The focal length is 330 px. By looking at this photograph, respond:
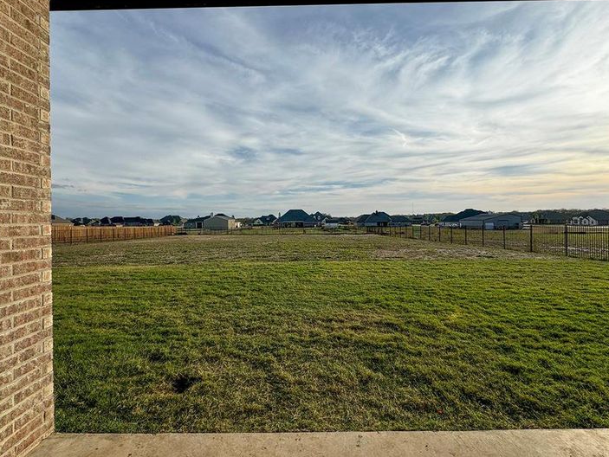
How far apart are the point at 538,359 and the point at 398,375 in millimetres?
1825

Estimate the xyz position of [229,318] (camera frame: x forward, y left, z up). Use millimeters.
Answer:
(5570, 1265, -1527)

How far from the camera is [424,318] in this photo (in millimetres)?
5543

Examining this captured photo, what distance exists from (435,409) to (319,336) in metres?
2.03

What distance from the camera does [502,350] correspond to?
431cm

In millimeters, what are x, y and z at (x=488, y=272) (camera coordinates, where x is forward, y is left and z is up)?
(10296, -5666, -1342)

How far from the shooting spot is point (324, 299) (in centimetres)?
688

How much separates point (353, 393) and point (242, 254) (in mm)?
14354

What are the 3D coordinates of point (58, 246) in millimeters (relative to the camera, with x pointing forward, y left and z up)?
(25440, 19364, -1383)

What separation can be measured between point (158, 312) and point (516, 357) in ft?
18.2

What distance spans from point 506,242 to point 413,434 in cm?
2667

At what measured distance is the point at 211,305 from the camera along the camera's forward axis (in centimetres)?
647

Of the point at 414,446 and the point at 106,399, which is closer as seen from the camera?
the point at 414,446

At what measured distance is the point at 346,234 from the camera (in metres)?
42.6

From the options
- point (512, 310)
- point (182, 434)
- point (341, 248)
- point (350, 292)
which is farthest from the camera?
point (341, 248)

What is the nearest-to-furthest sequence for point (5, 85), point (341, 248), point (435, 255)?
point (5, 85) → point (435, 255) → point (341, 248)

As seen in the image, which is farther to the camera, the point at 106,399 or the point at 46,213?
the point at 106,399

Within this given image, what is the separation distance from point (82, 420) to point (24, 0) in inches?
128

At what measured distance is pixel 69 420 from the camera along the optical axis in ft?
9.08

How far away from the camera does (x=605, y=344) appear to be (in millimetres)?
4511

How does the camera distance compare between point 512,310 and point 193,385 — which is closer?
point 193,385

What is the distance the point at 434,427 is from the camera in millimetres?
2742

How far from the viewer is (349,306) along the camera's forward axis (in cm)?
636
